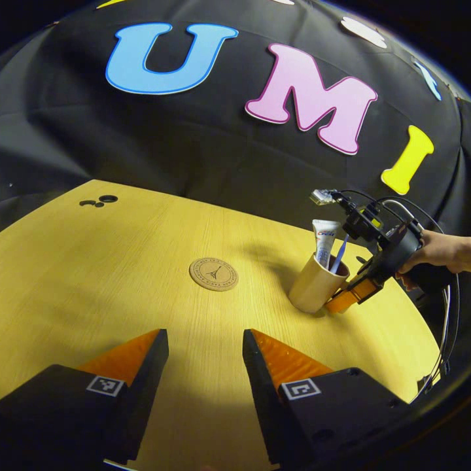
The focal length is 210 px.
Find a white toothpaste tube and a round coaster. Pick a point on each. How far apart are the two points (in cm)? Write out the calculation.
White toothpaste tube: at (325, 227), depth ~ 32.1 cm
Round coaster: at (214, 277), depth ~ 37.0 cm
Offset in the image plane ~ 21.4 cm
Depth offset = 37.0 - 32.1 = 4.9 cm
Total distance = sqrt(offset in the image plane**2 + depth offset**2) = sqrt(21.4**2 + 4.9**2) = 22.0 cm
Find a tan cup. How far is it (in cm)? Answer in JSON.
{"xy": [316, 283], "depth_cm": 30.6}
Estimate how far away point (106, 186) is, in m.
0.604
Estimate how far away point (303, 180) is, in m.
0.562
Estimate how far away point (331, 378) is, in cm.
6.6
